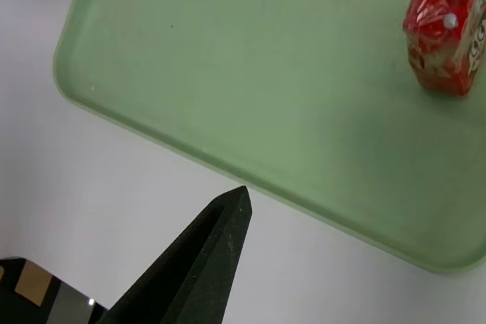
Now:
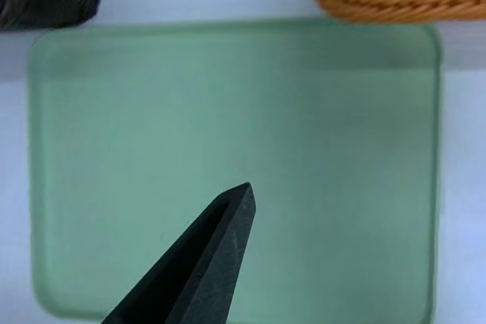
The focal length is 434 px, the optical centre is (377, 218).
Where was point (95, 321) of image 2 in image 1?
[104, 121]
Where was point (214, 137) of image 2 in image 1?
out of view
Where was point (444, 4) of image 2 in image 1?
out of view
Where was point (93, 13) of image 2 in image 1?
out of view
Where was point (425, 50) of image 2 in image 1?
out of view
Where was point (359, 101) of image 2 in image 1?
out of view
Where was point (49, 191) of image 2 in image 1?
out of view
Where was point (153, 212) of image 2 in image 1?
[212, 17]
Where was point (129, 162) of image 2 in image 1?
out of view
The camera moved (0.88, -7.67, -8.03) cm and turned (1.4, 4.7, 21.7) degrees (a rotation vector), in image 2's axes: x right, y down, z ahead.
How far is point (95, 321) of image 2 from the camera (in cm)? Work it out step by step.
In image 1: (104, 121)
Lens distortion: small
Corrected for the turn = (104, 121) rotated by (-1.4, -4.7, -21.7) degrees = (37, 247)
Parallax in y = 247 - 321 = -74 px
Pixels from centre = 247 - 218 = 29 px
Depth = (focal length * move down - pixels from centre * move ahead) / parallax = (434 * (-7.67) - 29 * (-8.03)) / (-74) = (-3328.78 - (-232.87)) / (-74) = -3095.91 / (-74) = 41.8 cm
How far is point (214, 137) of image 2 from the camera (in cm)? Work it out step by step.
In image 1: out of view, so can't triangulate
Depth by eye ≈ 38.1 cm
